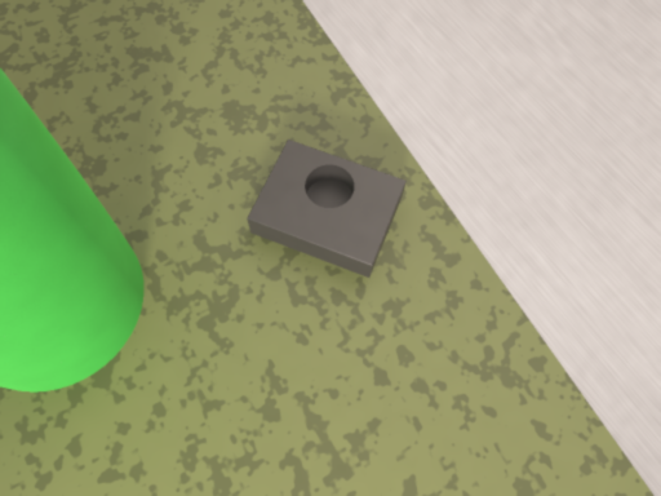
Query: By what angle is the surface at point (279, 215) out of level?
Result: 0°
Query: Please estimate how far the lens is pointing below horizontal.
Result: 67°
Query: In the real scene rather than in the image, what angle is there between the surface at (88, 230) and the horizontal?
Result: 89°
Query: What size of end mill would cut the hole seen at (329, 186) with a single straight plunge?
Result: 0.03 m
